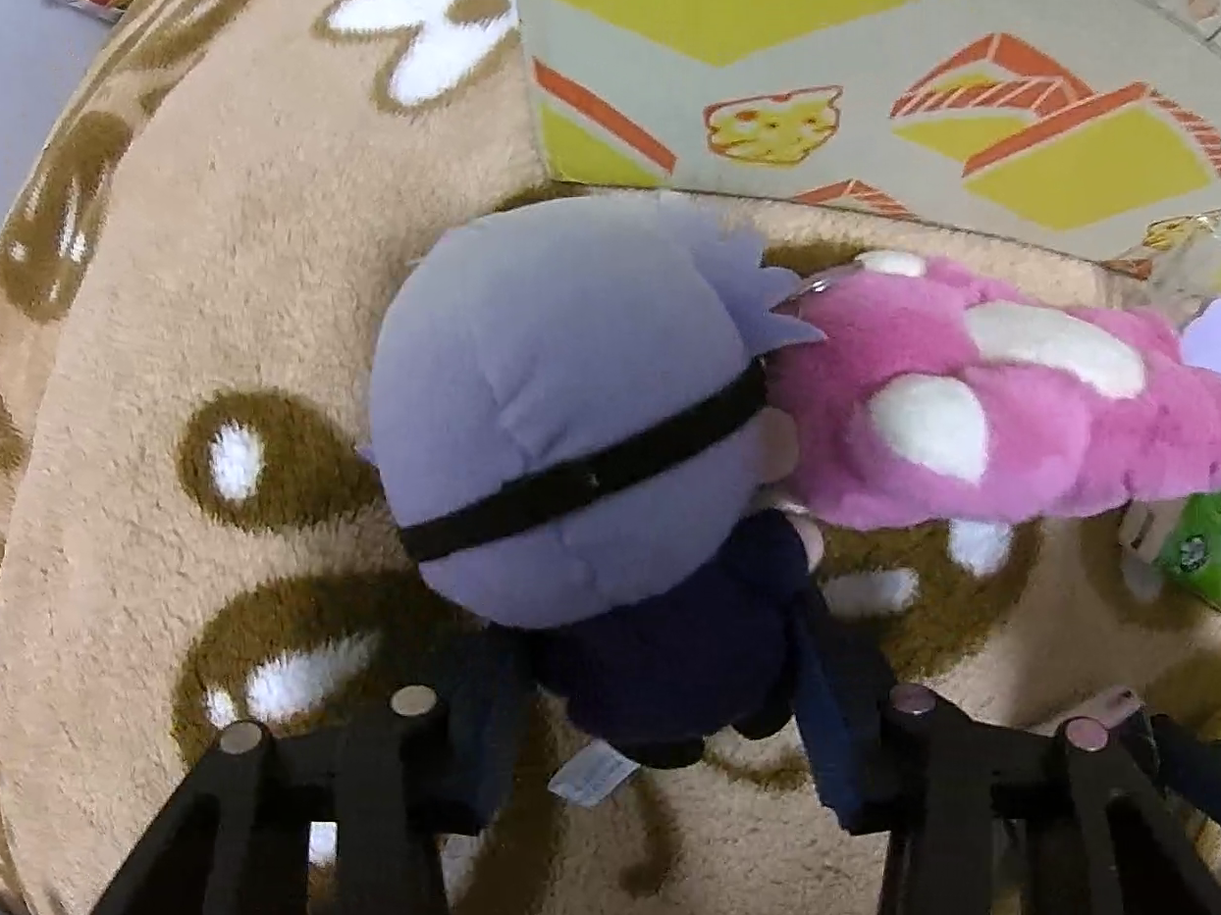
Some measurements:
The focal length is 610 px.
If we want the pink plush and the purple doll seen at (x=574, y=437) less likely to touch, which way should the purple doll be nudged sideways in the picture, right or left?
left
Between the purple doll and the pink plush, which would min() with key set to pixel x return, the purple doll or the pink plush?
the purple doll
